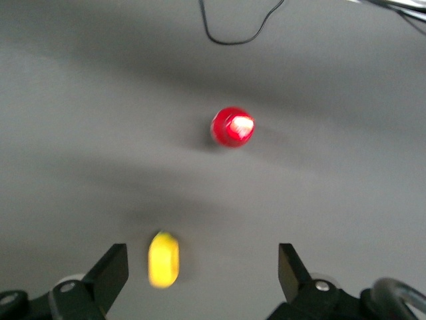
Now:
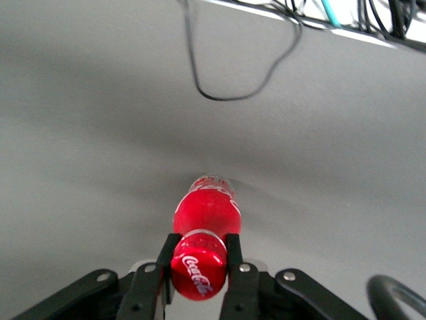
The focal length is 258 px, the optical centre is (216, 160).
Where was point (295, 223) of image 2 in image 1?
[283, 140]
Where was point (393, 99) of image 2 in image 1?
[357, 44]
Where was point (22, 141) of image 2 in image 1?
[68, 78]
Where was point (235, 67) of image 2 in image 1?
[237, 18]
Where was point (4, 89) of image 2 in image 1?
[52, 35]
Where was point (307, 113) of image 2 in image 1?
[292, 55]
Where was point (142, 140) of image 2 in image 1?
[165, 76]
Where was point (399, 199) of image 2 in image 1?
[360, 121]
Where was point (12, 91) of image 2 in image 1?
[58, 37]
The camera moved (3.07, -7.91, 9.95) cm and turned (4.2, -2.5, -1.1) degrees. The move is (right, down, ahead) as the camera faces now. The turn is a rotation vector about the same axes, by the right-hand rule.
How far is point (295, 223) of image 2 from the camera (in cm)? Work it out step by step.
In image 1: (283, 140)
Lens distortion: small
Corrected for the turn = (283, 140) rotated by (-4.2, 2.5, 1.1) degrees = (295, 160)
Shift in y = 160 - 223 = -63 px
Pixels from centre = 160 - 160 = 0 px
Depth = (focal length * move down - pixels from centre * move ahead) / shift = (258 * (-7.91) - 0 * 9.95) / (-63) = (-2040.78 - 0) / (-63) = -2040.78 / (-63) = 32.4 cm
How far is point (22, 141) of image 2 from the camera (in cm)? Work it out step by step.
In image 1: (68, 78)
Lens distortion: small
Corrected for the turn = (68, 78) rotated by (-4.2, 2.5, 1.1) degrees = (87, 97)
Shift in x = 87 - 22 = 65 px
Pixels from centre = 87 - 216 = -129 px
Depth = (focal length * move right - pixels from centre * move ahead) / shift = (258 * 3.07 - (-129) * 9.95) / 65 = (792.06 - (-1283.55)) / 65 = 2075.61 / 65 = 31.9 cm
